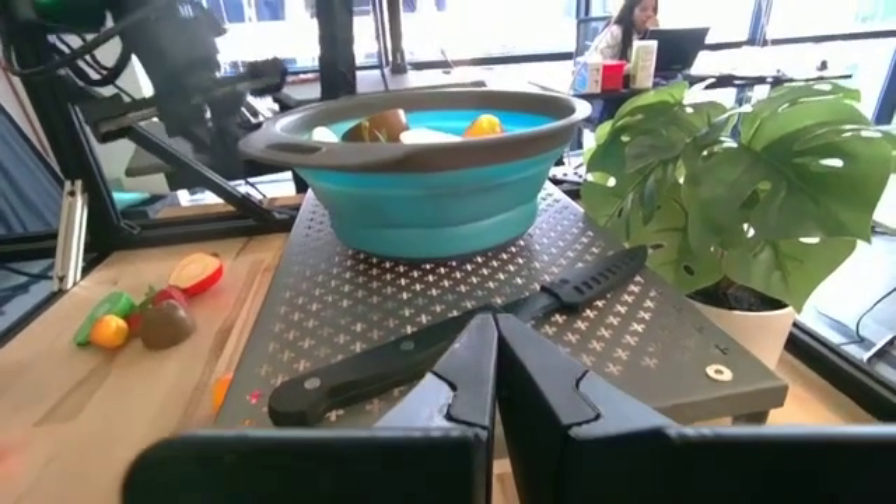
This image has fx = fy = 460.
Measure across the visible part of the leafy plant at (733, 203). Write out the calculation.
Physical span ≈ 12.0 cm
Opposite edges: (721, 288), (748, 105)
Span in the image = √((748 − 721)² + (288 − 105)²) = 185 px
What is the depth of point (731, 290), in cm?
30.8
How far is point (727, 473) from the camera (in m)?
0.035
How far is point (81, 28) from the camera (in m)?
0.380
